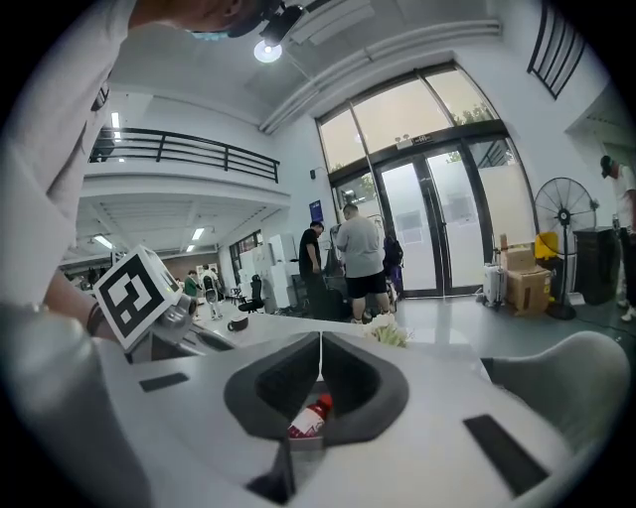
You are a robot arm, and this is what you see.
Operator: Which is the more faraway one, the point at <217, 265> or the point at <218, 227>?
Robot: point at <217, 265>
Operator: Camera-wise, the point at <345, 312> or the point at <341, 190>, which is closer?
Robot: point at <345, 312>
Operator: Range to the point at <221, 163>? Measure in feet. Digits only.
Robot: 7.9
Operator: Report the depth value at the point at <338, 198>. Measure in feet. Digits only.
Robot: 10.0
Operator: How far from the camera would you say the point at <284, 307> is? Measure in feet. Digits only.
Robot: 10.8
